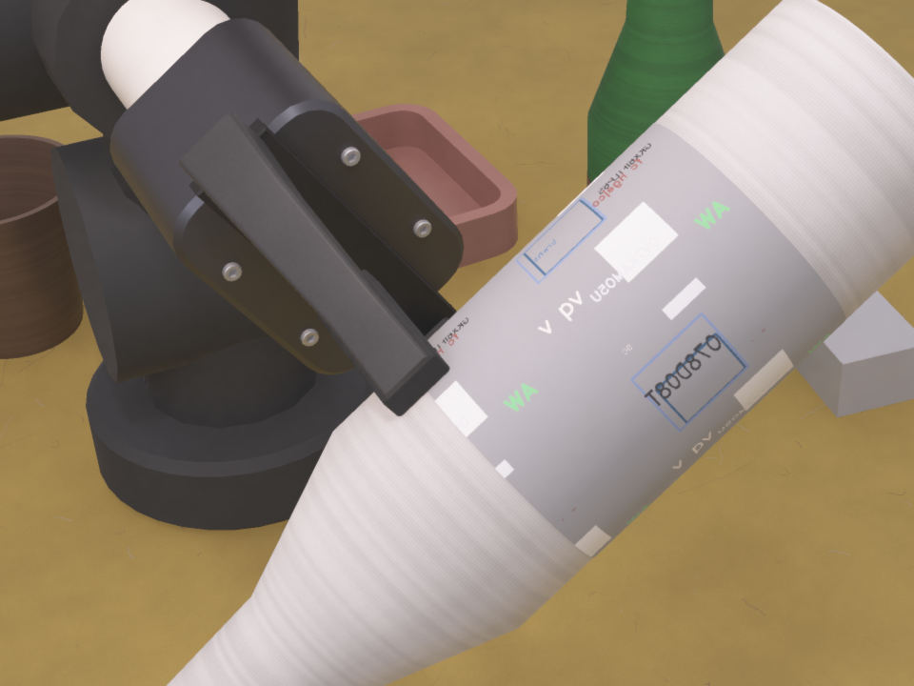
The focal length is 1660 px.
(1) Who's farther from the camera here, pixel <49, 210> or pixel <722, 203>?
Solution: Pixel <49, 210>
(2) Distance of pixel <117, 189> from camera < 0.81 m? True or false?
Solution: True
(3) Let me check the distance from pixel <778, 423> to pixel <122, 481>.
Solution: 0.271 m
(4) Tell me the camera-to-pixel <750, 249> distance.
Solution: 0.336 m
